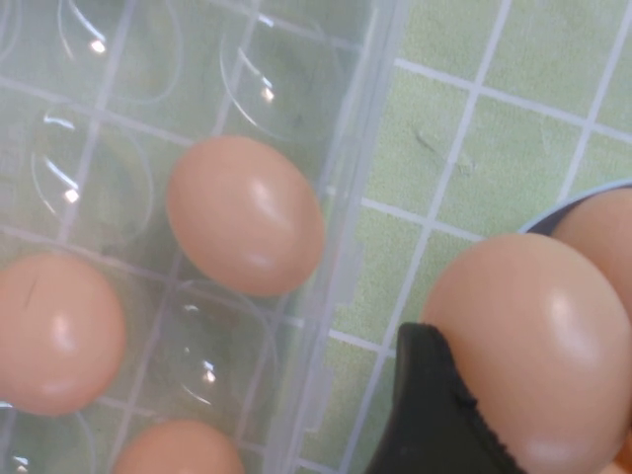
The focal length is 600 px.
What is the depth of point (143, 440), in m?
0.18
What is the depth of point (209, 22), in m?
0.20
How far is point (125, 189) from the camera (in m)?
0.21
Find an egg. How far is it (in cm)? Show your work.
Pixel: (244, 212)
Endpoints: (184, 155), (307, 278)
Size in the image = √((307 - 184)² + (278 - 155)²) = 174 px
Physical size ≈ 5.0 cm
Depth = focal length × physical size / size in the image = 600 × 5.0 / 174 = 17.2 cm
